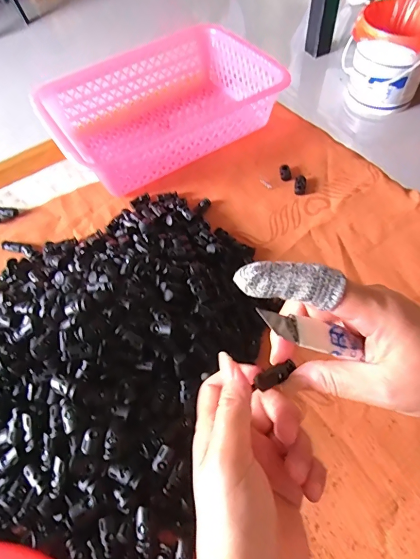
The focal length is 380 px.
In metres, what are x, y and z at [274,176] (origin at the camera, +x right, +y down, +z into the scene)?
(0.086, -0.136, 0.496)

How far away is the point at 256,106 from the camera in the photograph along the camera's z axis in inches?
19.89

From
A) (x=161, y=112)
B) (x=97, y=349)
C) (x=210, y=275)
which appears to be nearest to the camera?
(x=97, y=349)

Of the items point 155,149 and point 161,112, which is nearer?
point 155,149

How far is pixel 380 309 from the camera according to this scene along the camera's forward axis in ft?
0.649

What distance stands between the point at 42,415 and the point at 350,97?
1.474m

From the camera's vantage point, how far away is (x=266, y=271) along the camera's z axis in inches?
7.76

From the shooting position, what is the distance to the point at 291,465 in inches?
8.40

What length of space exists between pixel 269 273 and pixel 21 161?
1.697 ft

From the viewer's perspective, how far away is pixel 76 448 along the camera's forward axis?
28.5 centimetres

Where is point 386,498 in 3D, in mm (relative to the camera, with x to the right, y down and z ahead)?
(140, 173, 298)

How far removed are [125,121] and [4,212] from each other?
23.0cm

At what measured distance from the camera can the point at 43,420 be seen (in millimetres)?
295

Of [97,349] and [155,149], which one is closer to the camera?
[97,349]

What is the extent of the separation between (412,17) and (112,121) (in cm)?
125.2

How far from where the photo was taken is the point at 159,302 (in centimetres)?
35.0

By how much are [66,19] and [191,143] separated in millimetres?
2240

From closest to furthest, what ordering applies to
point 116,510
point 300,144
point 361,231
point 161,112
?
point 116,510 → point 361,231 → point 300,144 → point 161,112

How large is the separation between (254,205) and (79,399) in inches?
12.01

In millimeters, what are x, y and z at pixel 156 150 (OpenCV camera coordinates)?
(-66, -158, 460)

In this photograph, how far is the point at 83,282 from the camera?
36.4 centimetres

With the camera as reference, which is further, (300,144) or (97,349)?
(300,144)

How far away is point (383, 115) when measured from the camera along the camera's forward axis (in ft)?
4.415
